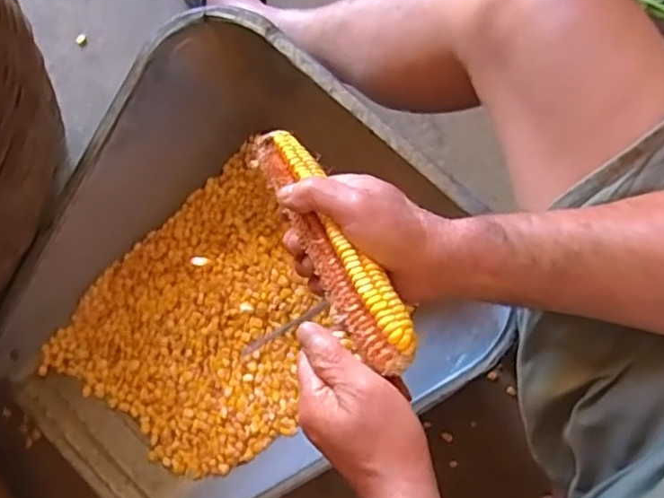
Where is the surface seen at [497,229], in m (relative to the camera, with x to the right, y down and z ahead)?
(0.106, -0.013, 0.401)

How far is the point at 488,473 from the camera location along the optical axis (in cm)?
76.8

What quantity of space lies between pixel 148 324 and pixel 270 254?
0.162m

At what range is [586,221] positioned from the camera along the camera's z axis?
385mm

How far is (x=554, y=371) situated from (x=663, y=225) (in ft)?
0.454

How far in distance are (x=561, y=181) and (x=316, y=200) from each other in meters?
0.178

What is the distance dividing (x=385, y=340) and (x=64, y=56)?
2.269ft

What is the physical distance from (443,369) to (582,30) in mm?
332

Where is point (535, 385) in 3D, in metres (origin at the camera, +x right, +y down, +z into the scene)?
(0.151, 0.102, 0.465)

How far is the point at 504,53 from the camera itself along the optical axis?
45.1 centimetres

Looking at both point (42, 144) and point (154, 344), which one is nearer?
point (42, 144)

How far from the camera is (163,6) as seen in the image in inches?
33.42

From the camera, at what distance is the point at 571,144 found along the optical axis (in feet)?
1.425

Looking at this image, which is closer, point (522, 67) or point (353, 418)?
point (353, 418)

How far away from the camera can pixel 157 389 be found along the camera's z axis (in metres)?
0.684

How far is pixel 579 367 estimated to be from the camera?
0.435 meters

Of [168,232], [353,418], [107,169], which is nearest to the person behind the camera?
[353,418]

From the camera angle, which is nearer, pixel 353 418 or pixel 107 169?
pixel 353 418

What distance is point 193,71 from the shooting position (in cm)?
62.9

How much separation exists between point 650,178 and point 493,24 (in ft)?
0.508

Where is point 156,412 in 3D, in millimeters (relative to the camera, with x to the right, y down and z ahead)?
(-193, 180, 676)

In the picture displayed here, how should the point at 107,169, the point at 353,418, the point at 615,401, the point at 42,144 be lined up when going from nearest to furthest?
the point at 353,418 < the point at 615,401 < the point at 42,144 < the point at 107,169

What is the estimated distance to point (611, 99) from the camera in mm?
414
